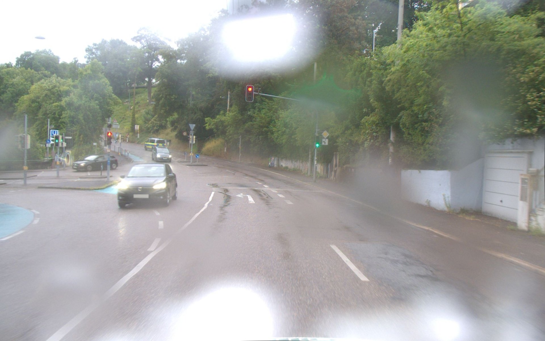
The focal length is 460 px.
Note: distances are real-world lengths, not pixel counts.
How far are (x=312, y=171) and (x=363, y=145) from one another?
11112 mm

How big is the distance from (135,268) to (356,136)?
970 inches

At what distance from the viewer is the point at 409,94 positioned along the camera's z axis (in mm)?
20043

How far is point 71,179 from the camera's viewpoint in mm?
35842

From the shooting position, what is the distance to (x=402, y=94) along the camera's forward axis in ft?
65.0

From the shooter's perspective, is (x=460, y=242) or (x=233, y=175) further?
(x=233, y=175)

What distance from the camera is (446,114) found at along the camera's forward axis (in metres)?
17.2

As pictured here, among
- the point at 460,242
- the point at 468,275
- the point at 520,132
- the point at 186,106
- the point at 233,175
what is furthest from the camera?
the point at 186,106

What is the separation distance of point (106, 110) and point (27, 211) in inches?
1668

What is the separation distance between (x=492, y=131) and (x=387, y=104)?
780 cm

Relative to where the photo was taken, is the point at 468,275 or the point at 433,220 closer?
the point at 468,275

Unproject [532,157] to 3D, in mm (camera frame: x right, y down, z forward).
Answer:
(7785, -291, 13977)

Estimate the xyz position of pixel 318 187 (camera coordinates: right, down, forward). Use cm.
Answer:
(271, 124, 3015)

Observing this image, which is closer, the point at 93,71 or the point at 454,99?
the point at 454,99

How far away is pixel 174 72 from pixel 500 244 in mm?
74483

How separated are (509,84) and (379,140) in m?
12.8

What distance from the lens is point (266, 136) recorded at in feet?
163

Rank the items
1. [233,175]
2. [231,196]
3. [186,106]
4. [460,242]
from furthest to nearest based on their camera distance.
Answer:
[186,106] > [233,175] > [231,196] > [460,242]

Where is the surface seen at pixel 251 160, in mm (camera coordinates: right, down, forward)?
(-3224, -933, 59117)

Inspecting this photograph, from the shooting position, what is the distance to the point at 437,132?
55.9ft

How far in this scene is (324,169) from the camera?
36992mm

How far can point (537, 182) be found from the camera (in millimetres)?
13548

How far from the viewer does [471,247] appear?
35.2 ft
